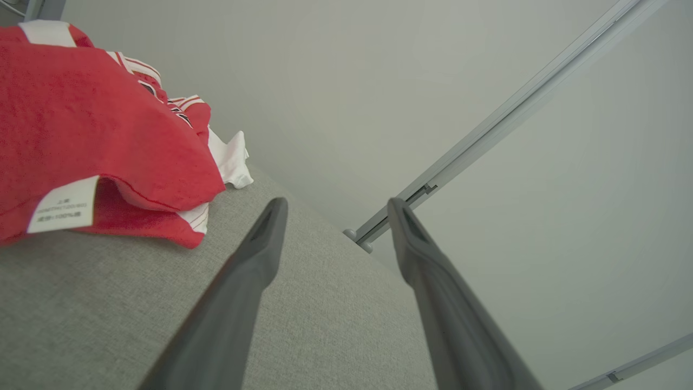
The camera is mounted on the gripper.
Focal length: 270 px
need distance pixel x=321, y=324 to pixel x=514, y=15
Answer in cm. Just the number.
69.3
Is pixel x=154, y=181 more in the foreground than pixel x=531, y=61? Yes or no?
Yes
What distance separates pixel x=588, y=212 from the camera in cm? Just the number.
70.3
